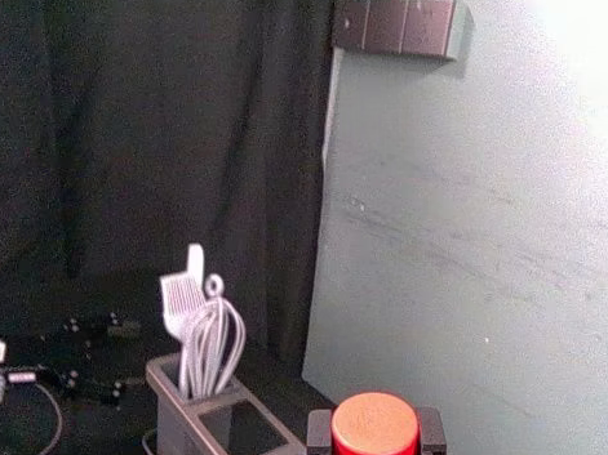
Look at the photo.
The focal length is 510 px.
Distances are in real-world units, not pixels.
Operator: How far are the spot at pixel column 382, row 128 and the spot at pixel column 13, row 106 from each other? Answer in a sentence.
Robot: It's about 60.4 centimeters.
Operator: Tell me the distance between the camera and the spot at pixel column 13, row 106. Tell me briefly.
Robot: Estimated at 79.7 centimeters.
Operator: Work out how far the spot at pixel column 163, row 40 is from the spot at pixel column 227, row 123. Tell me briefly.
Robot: About 18.3 centimeters.
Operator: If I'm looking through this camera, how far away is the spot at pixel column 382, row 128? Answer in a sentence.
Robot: It's 94.9 centimeters away.
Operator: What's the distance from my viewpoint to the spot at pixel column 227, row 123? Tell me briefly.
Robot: Estimated at 99.1 centimeters.
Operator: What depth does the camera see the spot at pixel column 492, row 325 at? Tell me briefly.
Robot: Close to 82.0 centimeters.
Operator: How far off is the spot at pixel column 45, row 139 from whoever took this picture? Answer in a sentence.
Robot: That's 83.4 centimeters.
